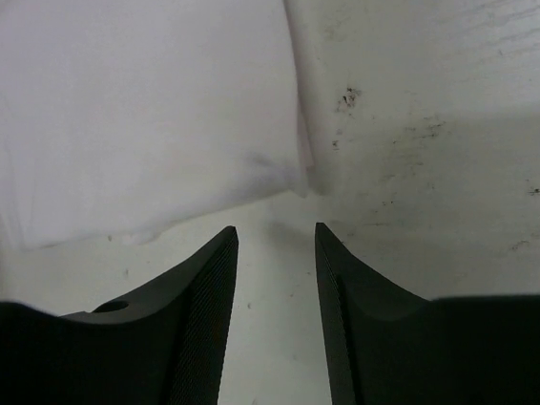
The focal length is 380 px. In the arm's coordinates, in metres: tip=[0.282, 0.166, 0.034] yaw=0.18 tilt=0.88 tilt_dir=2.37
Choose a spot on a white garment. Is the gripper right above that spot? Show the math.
White garment: pixel (138, 80)
Going straight down, the gripper lands at: (301, 221)
Error right in the picture: about -0.103 m
Error up in the picture: about 0.065 m
Picture right, in the arm's axes = (cos(yaw), sin(yaw)) = (cos(0.18), sin(0.18)) = (0.984, 0.179)
Picture up, in the arm's axes = (-sin(yaw), cos(yaw)) = (-0.179, 0.984)
Move = error right * picture right + error up * picture up = -0.103 * (0.984, 0.179) + 0.065 * (-0.179, 0.984) = (-0.113, 0.046) m
New position = tip + move = (0.282, 0.166) + (-0.113, 0.046) = (0.169, 0.212) m
Distance to move = sqrt((-0.113)^2 + 0.046^2) = 0.122 m
Lined up (within 0.02 m)? 0.122 >= 0.02, so no
